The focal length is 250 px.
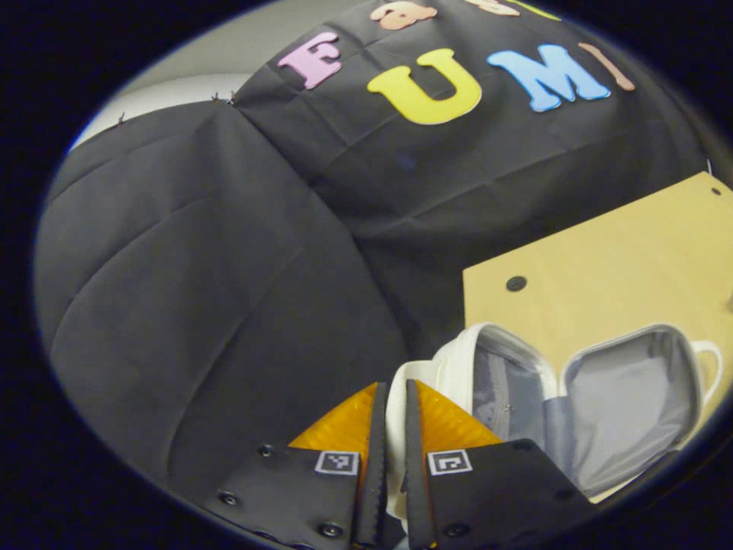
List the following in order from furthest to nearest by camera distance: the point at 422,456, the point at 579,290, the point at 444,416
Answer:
the point at 579,290 > the point at 444,416 > the point at 422,456

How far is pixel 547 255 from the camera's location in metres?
0.482

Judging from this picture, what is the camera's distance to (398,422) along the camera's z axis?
9.3cm

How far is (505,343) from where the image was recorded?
0.186m

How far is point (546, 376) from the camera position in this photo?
200 millimetres

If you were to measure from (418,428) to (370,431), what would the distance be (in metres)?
0.020

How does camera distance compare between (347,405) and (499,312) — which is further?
(499,312)

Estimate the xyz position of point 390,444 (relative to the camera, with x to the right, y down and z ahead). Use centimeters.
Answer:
(0.7, 8.3, 8.0)

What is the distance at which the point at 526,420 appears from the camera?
159mm

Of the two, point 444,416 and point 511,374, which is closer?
point 444,416

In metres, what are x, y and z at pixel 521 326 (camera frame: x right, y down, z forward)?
(0.308, 0.119, 0.404)

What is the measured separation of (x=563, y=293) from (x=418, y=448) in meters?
0.502

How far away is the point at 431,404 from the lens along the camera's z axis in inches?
3.98

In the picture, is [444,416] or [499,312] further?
[499,312]

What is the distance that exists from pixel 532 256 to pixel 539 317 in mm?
216

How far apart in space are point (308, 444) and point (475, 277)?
0.633m

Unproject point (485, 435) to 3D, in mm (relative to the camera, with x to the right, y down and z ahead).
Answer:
(45, 73, 67)

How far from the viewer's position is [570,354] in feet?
0.926

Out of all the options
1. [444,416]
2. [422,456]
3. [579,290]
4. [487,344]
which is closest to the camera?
[422,456]

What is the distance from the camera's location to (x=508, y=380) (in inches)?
7.01

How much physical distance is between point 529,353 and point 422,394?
0.533 ft

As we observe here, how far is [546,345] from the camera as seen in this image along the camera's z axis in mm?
335

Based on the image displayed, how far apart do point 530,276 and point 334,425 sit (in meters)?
0.568
